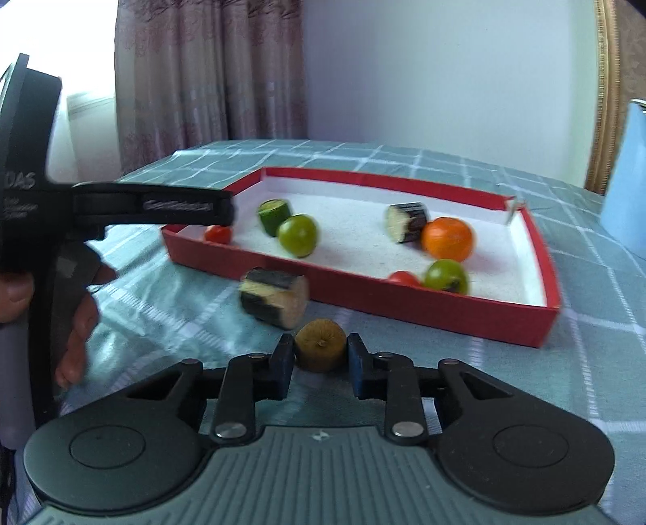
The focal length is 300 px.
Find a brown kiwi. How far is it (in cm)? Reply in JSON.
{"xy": [320, 349], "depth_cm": 13.3}
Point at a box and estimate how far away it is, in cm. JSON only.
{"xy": [444, 299], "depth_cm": 16.6}
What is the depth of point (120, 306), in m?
0.206
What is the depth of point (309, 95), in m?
1.257
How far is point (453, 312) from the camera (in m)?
0.170
